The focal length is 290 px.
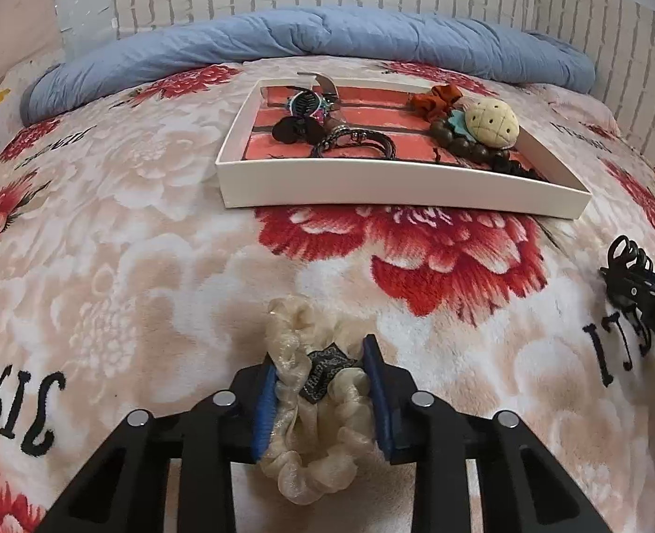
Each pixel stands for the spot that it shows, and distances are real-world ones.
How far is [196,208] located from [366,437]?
18.0 cm

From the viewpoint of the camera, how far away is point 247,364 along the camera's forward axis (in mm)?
123

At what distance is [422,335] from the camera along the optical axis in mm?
134

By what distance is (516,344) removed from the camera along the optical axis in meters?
0.131

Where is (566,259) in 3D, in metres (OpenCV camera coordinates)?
(0.198, -0.007, 0.180)

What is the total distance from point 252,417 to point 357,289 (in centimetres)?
9.3

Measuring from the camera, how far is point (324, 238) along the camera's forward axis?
6.90 inches

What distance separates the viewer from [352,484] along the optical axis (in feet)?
0.294

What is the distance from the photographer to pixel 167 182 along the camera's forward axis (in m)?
0.212

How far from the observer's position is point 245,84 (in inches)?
16.07

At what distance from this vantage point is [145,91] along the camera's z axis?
46.8 centimetres

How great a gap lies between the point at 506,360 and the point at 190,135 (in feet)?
1.139

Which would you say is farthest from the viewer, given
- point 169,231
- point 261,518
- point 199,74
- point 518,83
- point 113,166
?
point 518,83

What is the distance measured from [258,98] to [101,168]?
205mm

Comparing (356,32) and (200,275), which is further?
(356,32)

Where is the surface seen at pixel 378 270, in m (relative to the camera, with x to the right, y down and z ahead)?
(0.028, 0.002, 0.160)

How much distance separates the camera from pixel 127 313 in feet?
0.436

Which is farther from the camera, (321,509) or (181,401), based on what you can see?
(181,401)

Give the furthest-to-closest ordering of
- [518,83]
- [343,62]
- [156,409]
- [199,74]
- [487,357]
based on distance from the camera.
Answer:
[518,83] > [343,62] > [199,74] > [487,357] > [156,409]

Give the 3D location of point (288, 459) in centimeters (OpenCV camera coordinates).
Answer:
(-1.3, 6.6, 8.3)

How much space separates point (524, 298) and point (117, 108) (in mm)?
705

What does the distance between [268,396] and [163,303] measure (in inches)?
3.62
